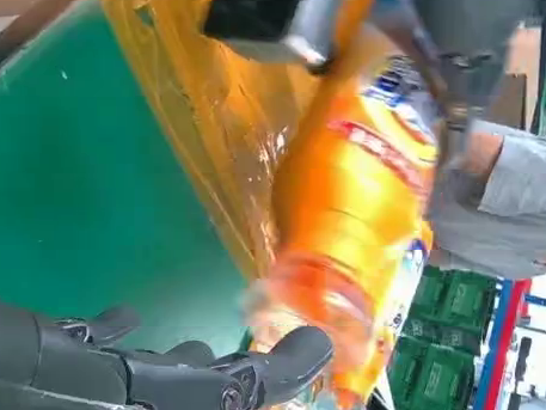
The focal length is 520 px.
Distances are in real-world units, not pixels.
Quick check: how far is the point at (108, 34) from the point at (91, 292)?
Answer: The point at (108, 34) and the point at (91, 292) sit about 5.9 inches from each other.
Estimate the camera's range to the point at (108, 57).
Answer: From the lens, the point at (108, 57) is about 11.1 inches away.
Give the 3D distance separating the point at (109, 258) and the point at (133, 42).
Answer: Between the point at (109, 258) and the point at (133, 42), the distance is 5.1 inches.
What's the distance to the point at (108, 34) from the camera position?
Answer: From the viewpoint of this photo, the point at (108, 34) is 11.0 inches away.
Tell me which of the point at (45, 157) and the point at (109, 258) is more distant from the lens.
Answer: Between the point at (109, 258) and the point at (45, 157), the one that lies farther from the camera is the point at (109, 258).
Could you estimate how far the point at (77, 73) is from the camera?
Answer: The camera is separated from the point at (77, 73) by 10.4 inches.
